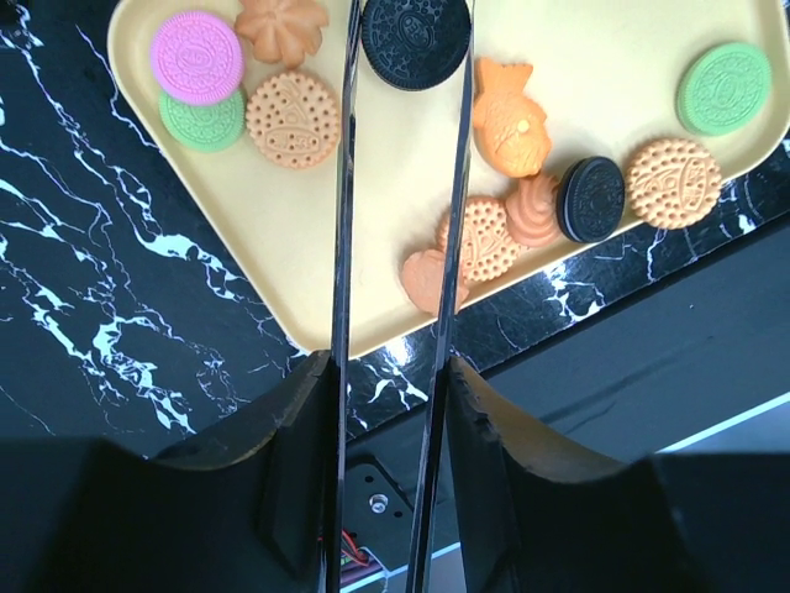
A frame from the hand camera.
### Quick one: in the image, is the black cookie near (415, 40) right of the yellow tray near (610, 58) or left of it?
left

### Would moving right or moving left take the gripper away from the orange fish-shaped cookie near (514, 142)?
left

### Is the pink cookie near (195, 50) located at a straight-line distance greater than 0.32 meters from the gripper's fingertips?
No.

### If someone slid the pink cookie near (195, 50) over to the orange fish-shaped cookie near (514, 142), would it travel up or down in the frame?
down

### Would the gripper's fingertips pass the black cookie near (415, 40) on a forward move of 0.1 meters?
No.

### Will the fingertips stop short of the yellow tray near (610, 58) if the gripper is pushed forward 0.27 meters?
No.

